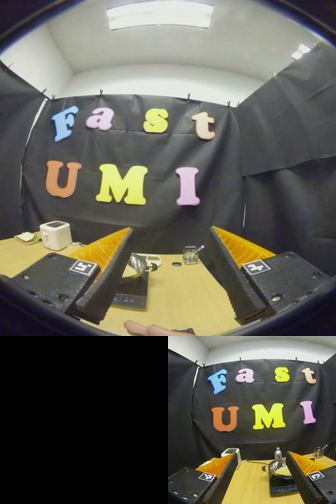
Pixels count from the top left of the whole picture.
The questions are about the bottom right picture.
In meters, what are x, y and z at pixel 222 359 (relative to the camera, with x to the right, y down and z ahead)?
(-0.617, -1.303, 1.442)

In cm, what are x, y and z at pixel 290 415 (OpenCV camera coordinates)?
(41.2, -4.7, 96.5)

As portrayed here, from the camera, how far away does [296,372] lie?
1016 millimetres

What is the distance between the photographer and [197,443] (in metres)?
0.974

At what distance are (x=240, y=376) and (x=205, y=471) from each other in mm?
1197

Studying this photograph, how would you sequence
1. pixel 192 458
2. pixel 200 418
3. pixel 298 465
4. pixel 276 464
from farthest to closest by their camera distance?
pixel 200 418 → pixel 192 458 → pixel 276 464 → pixel 298 465

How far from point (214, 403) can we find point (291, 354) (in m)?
1.587

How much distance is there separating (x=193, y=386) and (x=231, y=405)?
2.229 ft

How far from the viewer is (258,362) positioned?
108.9cm

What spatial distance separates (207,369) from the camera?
1.110 m

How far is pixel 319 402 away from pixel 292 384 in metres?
0.414

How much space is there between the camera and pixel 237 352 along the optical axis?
141.7 centimetres

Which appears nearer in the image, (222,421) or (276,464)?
(276,464)

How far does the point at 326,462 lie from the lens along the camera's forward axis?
19.73 inches

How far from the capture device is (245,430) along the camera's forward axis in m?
1.002

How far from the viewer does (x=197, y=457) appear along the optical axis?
35.64 inches

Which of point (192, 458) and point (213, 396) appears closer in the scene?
point (192, 458)
